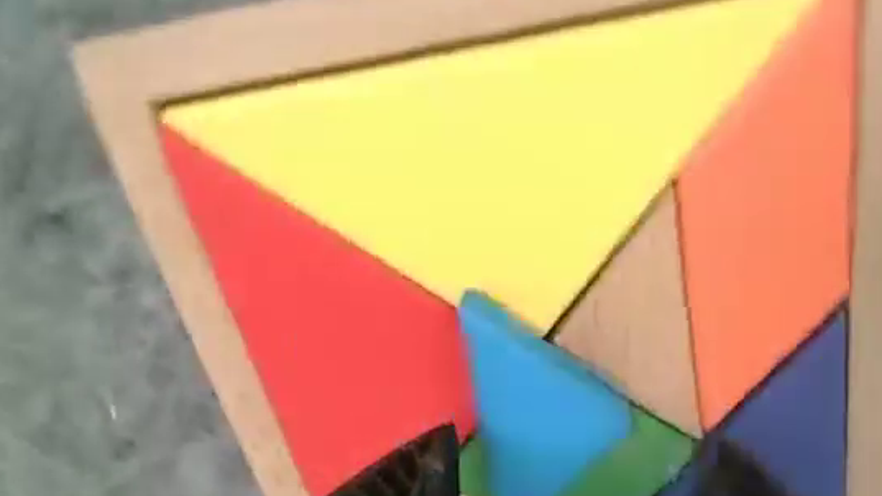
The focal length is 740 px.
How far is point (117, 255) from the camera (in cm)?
14.1
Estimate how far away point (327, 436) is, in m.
0.15
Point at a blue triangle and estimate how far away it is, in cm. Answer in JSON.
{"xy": [549, 416], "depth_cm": 14.1}
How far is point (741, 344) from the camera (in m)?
0.14
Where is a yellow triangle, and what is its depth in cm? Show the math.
Location: (491, 168)
Endpoints: (488, 45), (544, 328)
Size in pixels = √((544 - 488)² + (328 - 45)²) = 288 px
True size ≈ 5.1 cm
Distance from the camera = focal length · true size / size in pixels = 740 · 5.1 / 288 = 13.1 cm
